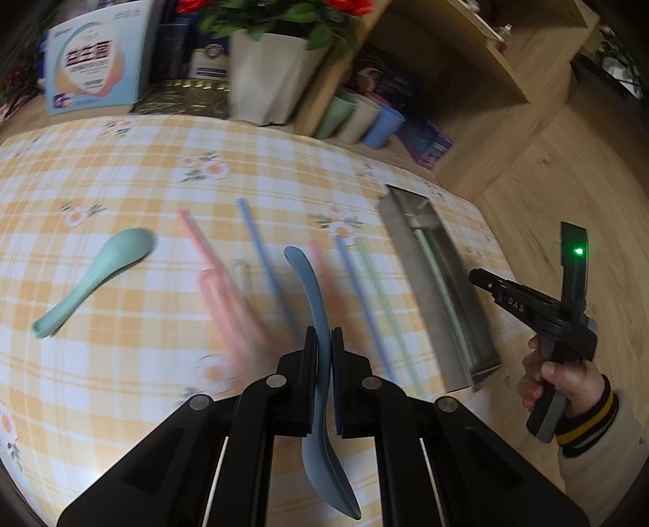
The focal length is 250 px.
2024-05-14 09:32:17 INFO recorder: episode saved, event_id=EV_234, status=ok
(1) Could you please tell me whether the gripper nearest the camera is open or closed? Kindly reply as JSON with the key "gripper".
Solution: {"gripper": "closed"}
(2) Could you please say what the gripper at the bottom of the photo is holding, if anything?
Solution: It is holding a blue spoon between its black jaws.
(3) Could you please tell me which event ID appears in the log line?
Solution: The event ID in the log line is EV_234.
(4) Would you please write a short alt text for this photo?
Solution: A tabletop with a checked cloth, utensils and a potted plant, seen from above a black gripper.
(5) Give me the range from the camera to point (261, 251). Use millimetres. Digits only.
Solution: 233
